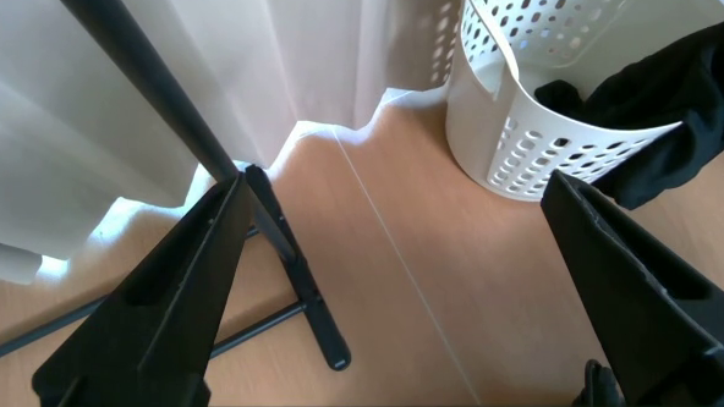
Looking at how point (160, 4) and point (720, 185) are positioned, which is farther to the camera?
point (720, 185)

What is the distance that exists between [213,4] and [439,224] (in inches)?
20.36

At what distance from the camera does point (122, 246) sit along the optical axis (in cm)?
76.9

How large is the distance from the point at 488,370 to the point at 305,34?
614 mm

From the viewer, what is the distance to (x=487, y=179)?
0.723 m

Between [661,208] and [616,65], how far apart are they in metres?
0.292

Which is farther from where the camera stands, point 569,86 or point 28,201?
point 569,86

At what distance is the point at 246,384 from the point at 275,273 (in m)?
0.190

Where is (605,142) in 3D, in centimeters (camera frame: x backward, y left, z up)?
(-49.0, -30.5, 7.6)

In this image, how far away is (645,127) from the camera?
0.496 m

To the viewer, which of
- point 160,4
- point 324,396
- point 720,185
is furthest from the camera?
point 720,185

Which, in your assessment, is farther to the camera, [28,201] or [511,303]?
[511,303]

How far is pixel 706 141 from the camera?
466 millimetres

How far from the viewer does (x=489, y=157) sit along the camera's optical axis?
0.651 metres

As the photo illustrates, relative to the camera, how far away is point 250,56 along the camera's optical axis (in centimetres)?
57.0

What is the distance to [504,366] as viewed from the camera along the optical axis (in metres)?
0.669

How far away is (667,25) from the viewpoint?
25.19 inches

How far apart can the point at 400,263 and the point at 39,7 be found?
60.1cm

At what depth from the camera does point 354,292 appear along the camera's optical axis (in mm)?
721

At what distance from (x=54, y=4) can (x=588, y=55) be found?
0.855 metres

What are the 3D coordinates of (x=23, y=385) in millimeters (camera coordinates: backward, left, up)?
(-680, 563, -305)

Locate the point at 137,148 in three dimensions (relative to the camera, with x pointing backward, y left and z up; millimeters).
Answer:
(-601, 333, 82)

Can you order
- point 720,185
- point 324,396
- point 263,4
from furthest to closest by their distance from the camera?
point 720,185 > point 324,396 > point 263,4
